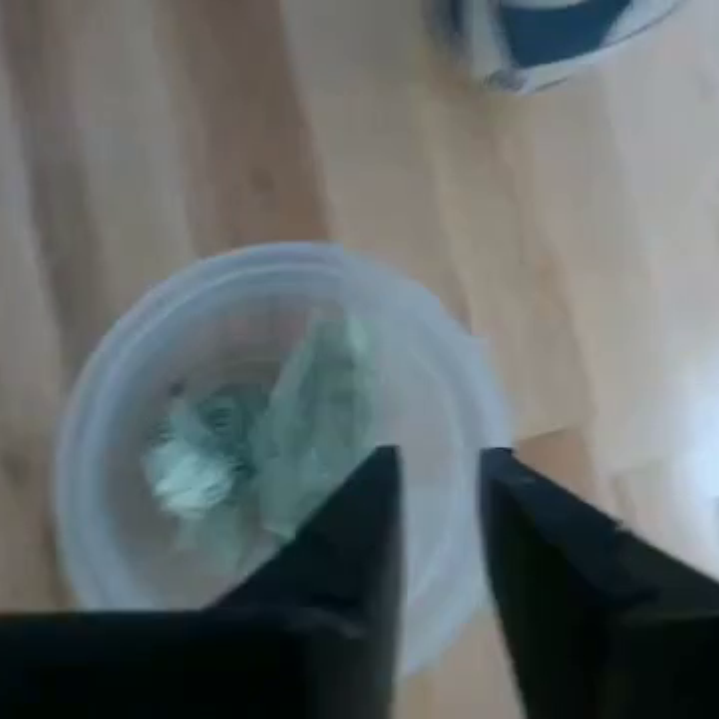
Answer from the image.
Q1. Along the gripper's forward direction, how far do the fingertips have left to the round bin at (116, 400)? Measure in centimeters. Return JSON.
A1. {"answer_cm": 3.1}

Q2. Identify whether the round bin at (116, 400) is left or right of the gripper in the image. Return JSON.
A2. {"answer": "left"}

